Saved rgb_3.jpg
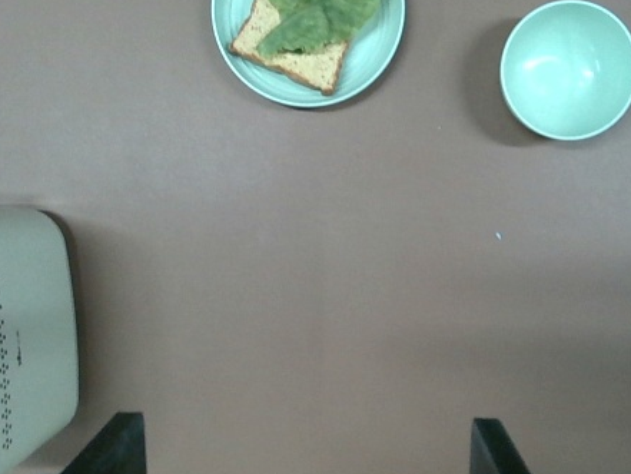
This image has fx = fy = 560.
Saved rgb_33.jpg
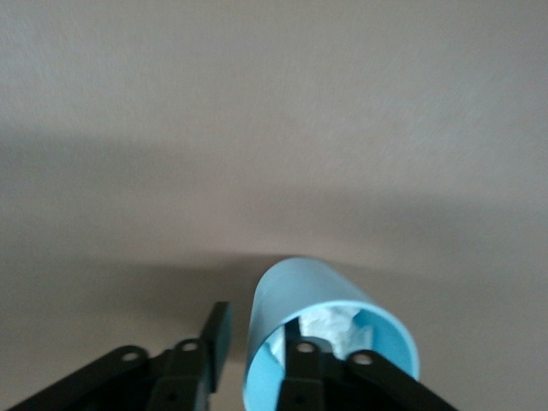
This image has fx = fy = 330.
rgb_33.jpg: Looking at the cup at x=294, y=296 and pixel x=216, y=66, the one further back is pixel x=216, y=66.
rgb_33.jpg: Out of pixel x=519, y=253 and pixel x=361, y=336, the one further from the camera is pixel x=519, y=253.
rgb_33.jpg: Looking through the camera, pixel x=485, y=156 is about 21.0 cm away.
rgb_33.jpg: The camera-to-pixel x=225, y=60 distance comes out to 18.2 cm.
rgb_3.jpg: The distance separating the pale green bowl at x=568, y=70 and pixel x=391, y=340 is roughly 34.3 cm.
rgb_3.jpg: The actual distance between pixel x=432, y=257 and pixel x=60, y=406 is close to 42.1 cm.
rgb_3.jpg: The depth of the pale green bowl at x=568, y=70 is 56.6 cm.
